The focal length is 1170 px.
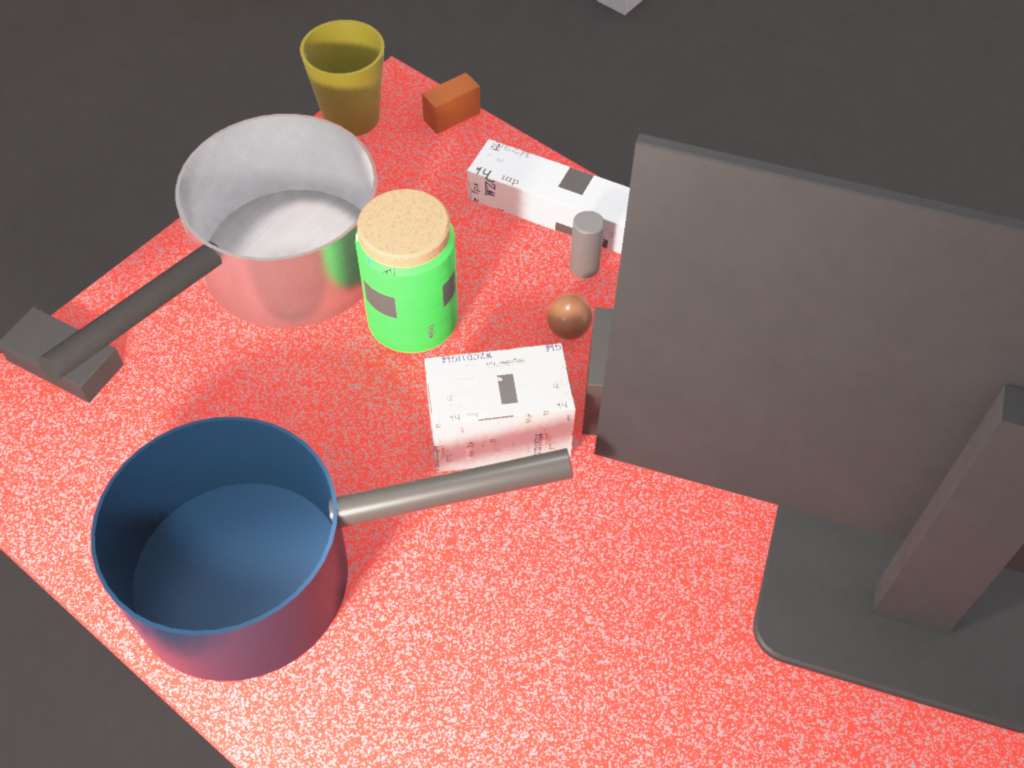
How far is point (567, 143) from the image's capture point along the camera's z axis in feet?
7.37

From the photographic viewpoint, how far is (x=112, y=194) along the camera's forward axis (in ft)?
7.09

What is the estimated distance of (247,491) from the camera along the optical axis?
927mm

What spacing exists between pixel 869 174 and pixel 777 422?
62.82 inches

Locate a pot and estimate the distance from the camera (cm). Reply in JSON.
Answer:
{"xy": [259, 214], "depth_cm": 109.2}

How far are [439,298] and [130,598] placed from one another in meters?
0.33

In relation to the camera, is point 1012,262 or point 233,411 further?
point 233,411

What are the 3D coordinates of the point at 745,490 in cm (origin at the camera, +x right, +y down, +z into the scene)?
(16.7, 7.6, 83.5)

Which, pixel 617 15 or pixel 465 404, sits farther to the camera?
pixel 617 15

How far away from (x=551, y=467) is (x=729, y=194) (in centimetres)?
26.8

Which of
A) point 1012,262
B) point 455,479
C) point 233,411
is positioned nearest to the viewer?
point 1012,262

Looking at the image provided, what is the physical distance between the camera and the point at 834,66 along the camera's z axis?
2.38 m

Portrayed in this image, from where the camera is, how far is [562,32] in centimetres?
242.9

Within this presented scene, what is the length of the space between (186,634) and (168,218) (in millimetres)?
1501

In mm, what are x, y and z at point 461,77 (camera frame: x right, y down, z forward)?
(-50, -303, 1154)

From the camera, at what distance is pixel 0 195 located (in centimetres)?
215.7

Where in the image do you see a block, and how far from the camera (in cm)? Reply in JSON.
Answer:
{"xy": [451, 103], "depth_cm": 113.9}

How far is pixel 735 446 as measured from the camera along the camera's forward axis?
0.79 metres

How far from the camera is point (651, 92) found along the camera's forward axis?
91.74 inches
